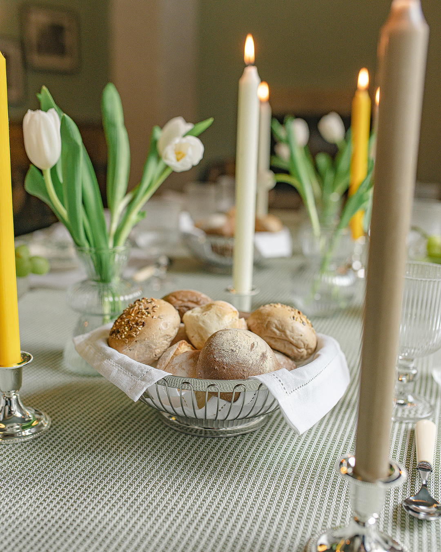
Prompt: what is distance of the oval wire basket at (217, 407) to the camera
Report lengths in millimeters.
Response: 728 millimeters

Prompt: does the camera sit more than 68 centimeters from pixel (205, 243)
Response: yes

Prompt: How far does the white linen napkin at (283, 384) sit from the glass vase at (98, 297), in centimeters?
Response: 31.7 centimeters

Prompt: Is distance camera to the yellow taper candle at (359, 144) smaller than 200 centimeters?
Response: yes

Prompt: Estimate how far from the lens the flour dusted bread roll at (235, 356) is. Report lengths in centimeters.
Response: 72.1 centimeters

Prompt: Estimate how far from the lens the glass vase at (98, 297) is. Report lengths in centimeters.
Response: 94.3 centimeters

